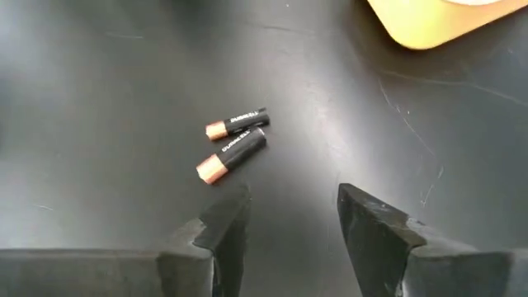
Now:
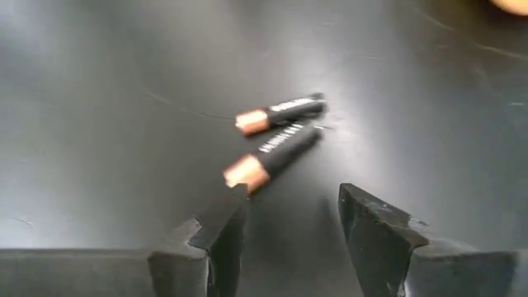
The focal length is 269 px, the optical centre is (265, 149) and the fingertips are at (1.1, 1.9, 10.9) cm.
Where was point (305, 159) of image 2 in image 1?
[256, 157]
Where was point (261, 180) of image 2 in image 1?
[223, 172]
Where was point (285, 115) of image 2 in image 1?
[240, 125]
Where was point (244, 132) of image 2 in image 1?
[212, 138]
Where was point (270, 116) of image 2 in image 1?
[229, 126]
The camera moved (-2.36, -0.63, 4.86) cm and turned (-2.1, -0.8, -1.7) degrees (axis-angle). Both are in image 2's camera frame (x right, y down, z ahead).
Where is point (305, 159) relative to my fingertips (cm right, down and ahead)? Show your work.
Same point in image 1: (256, 157)
Lens distortion: small
Corrected for the turn = (256, 157) rotated by (2.1, 0.8, 1.7) degrees = (260, 147)
Shift in x = 260 − 305 = -45 px
Pixels from centre = 260 − 265 = -5 px
Depth = (focal length × move right − pixels from centre × move ahead) ÷ shift = (269 × (-2.36) − (-5) × 4.86) ÷ (-45) = (-634.84 − (-24.3)) ÷ (-45) = -610.54 ÷ (-45) = 13.6 cm
Right of the camera = (x − centre x) × depth ÷ focal length = (305 − 265) × 13.6 ÷ 269 = 2.0 cm
Down from the camera = (y − centre y) × depth ÷ focal length = (159 − 149) × 13.6 ÷ 269 = 0.5 cm
From the fingertips = (right, down, depth) − fingertips = (2.0, 0.5, 13.6) − (1.1, 1.9, 10.9) = (0.9, -1.4, 2.7) cm
Would the fingertips close on that exact spot? no
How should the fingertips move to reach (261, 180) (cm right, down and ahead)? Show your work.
Same point in image 1: (223, 172)
Lens distortion: small
Corrected for the turn = (223, 172) rotated by (2.1, 0.8, 1.7) degrees = (226, 161)
Shift in x = 226 − 261 = -35 px
Pixels from centre = 226 − 265 = -39 px
Depth = (focal length × move right − pixels from centre × move ahead) ÷ shift = (269 × (-2.36) − (-39) × 4.86) ÷ (-35) = (-634.84 − (-189.54)) ÷ (-35) = -445.3 ÷ (-35) = 12.7 cm
Right of the camera = (x − centre x) × depth ÷ focal length = (261 − 265) × 12.7 ÷ 269 = -0.2 cm
Down from the camera = (y − centre y) × depth ÷ focal length = (180 − 149) × 12.7 ÷ 269 = 1.5 cm
From the fingertips = (right, down, depth) − fingertips = (-0.2, 1.5, 12.7) − (1.1, 1.9, 10.9) = (-1.3, -0.4, 1.8) cm
Would the fingertips close on that exact spot? no
